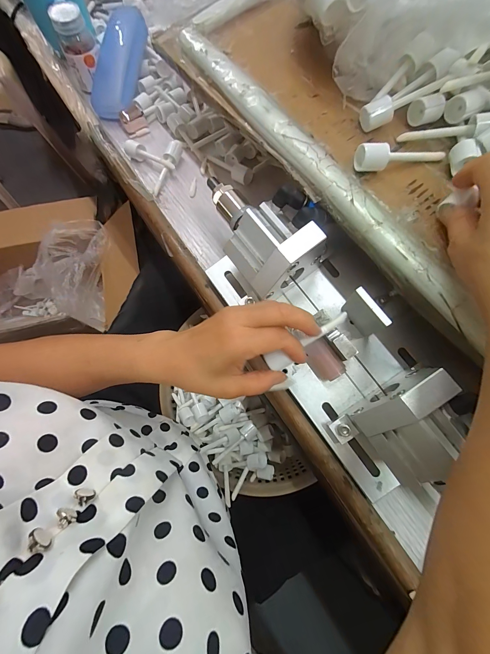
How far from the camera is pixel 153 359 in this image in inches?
8.79

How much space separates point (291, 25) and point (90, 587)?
49.3 cm

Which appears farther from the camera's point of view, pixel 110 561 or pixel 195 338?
pixel 195 338

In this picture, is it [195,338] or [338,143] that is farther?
[338,143]

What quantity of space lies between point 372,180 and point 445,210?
0.213 feet

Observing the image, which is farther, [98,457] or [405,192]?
[405,192]

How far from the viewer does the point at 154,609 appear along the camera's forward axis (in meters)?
0.14

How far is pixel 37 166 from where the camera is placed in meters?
1.43

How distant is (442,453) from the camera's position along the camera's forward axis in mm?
198

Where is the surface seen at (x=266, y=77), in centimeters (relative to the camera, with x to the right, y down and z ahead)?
(2.2, -25.7, 29.1)

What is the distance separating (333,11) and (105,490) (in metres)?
0.40

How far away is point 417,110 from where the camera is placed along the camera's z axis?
25.0 centimetres

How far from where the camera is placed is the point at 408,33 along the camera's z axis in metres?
0.24

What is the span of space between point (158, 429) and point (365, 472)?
207 mm

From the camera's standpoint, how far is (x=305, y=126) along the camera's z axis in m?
0.27

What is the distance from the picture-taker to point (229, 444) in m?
0.40

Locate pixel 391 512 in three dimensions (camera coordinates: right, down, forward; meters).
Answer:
(0.138, 0.175, 0.267)

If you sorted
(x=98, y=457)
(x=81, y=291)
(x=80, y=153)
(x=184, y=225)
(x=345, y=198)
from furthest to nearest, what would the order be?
(x=80, y=153) > (x=81, y=291) > (x=184, y=225) > (x=345, y=198) > (x=98, y=457)

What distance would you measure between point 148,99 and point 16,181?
5.071 feet

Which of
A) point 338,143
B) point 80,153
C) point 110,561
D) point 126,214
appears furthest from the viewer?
point 80,153

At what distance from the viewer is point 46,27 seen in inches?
16.93

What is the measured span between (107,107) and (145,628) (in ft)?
1.78

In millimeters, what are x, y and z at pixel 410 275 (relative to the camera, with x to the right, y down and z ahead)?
(124, -39, 211)
